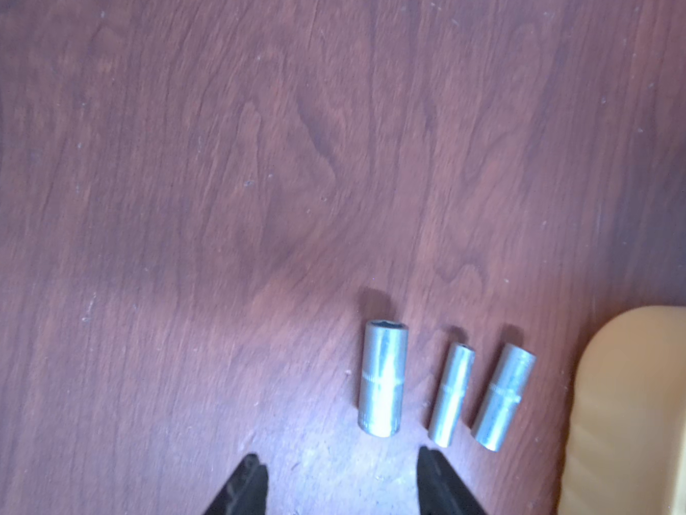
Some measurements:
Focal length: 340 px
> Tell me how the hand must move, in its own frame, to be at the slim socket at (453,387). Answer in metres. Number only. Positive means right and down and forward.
(0.051, 0.037, 0.060)
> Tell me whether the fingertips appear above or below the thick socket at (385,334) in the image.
below
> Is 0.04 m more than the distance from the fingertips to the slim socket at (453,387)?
nope
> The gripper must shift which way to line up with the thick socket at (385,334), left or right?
right
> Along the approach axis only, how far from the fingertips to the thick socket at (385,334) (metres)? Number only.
0.060
